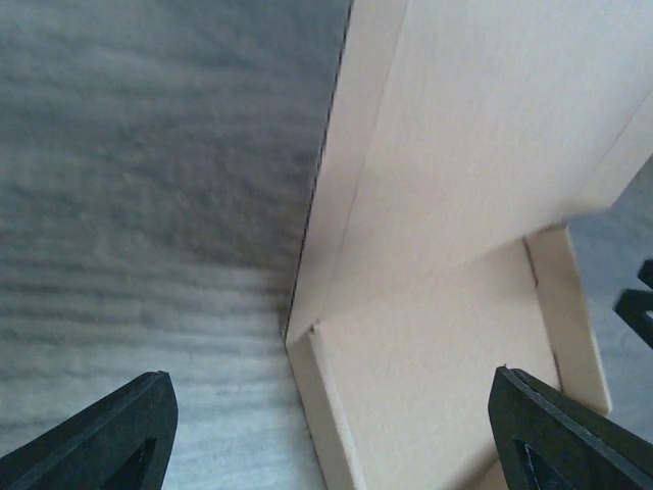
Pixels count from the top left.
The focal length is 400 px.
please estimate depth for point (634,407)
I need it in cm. 34.7 cm from the camera.
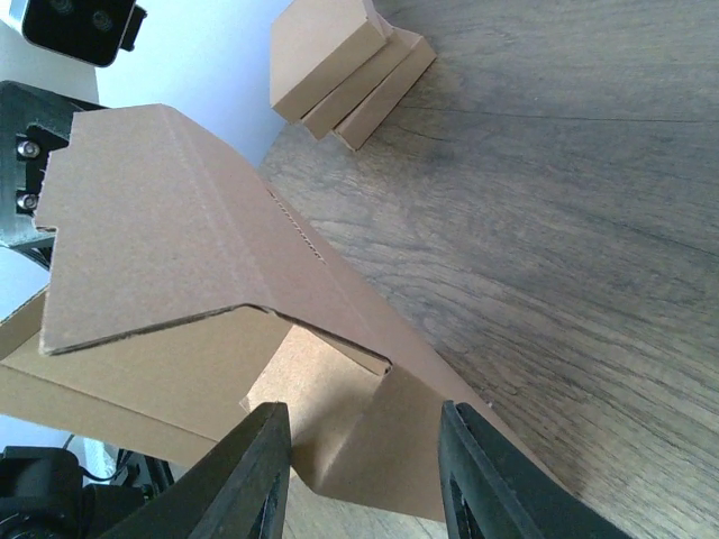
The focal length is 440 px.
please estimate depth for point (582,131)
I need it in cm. 31.5 cm from the camera.
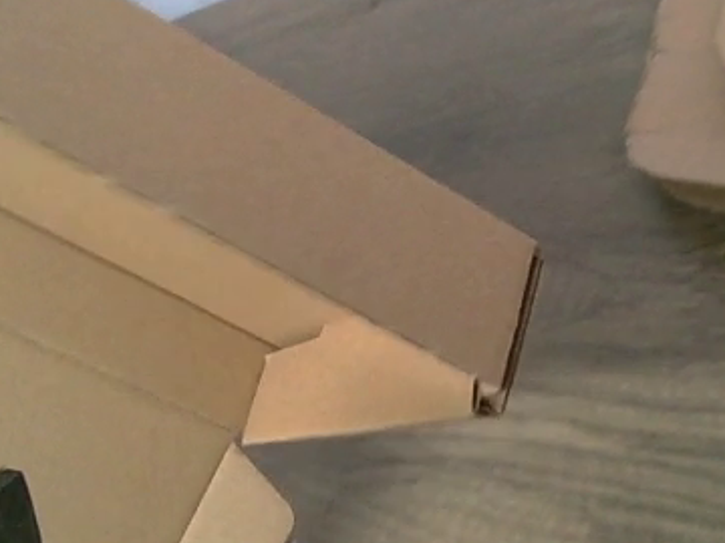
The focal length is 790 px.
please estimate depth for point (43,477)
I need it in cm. 21.1 cm from the camera.
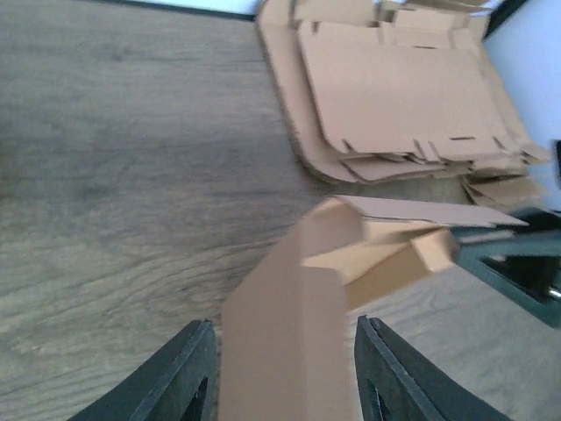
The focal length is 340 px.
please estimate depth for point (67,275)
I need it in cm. 33.1 cm from the camera.
